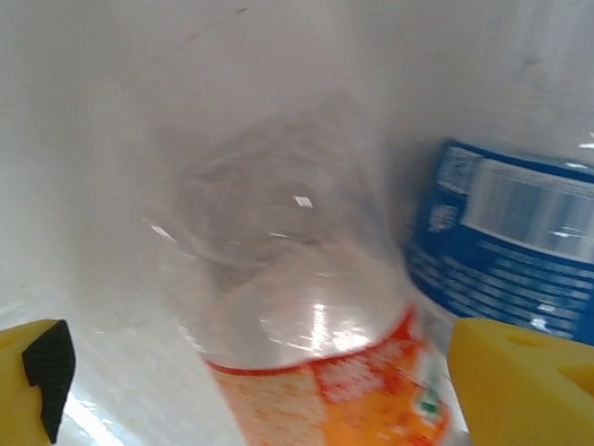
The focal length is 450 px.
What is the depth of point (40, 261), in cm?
13.7
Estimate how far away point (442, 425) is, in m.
0.109
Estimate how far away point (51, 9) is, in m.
0.136
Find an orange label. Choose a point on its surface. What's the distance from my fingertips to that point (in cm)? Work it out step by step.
Where the fingertips would meet: pixel (258, 339), depth ≈ 9.4 cm
Orange label: pixel (372, 395), depth ≈ 9.9 cm
Forward = object depth - fingertip depth = 9.9 - 9.4 = 0.5 cm
Right of the fingertips ≈ 2.5 cm
Down from the fingertips ≈ 1.5 cm
Total distance = sqrt(forward^2 + right^2 + down^2) = sqrt(0.5^2 + 2.5^2 + 1.5^2) = 3.0 cm
